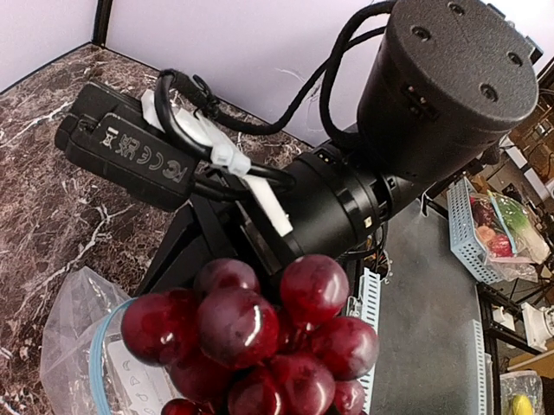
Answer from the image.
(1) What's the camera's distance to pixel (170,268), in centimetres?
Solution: 13.4 centimetres
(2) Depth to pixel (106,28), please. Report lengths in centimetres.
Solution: 62.2 centimetres
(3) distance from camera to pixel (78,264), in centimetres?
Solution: 31.8 centimetres
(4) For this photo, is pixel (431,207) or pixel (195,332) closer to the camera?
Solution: pixel (195,332)
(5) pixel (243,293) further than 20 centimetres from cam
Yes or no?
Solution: no
